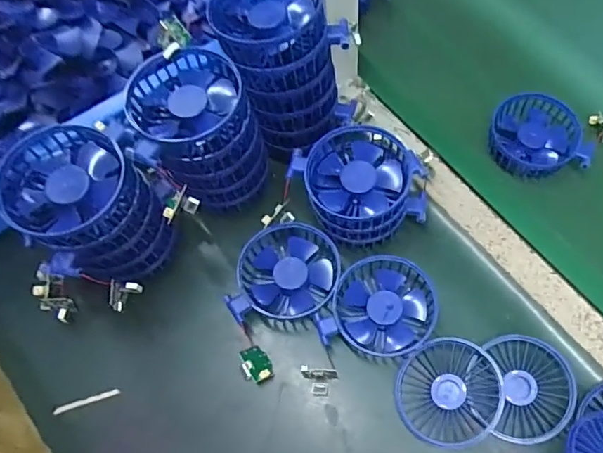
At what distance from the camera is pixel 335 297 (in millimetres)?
412

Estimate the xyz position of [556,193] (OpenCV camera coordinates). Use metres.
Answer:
(0.269, -0.035, 0.484)

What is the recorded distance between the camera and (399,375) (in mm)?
398

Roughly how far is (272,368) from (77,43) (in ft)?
1.10

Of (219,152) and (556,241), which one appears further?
(556,241)

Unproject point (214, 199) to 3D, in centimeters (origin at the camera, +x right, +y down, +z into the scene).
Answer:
(-7.7, -2.3, 45.7)

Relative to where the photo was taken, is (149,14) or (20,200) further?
(149,14)

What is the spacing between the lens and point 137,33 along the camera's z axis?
1.696 feet

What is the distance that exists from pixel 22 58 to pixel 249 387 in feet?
1.13

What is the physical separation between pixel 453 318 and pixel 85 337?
1.084 feet

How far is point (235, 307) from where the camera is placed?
0.42 meters

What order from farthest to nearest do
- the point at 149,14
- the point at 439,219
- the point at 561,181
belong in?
the point at 149,14
the point at 561,181
the point at 439,219

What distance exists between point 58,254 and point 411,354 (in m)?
0.28

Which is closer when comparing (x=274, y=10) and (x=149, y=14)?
(x=274, y=10)

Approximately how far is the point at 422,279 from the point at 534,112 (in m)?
0.23

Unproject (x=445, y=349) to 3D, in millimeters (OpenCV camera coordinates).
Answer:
(127, 108, 402)

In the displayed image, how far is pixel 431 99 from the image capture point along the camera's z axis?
550mm

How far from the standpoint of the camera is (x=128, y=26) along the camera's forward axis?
0.52 meters

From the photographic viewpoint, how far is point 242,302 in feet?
1.38

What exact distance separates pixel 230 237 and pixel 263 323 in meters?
0.10

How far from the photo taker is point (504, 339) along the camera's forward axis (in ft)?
1.29

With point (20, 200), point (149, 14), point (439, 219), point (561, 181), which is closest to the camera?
point (20, 200)

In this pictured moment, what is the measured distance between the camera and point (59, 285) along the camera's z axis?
43.9cm
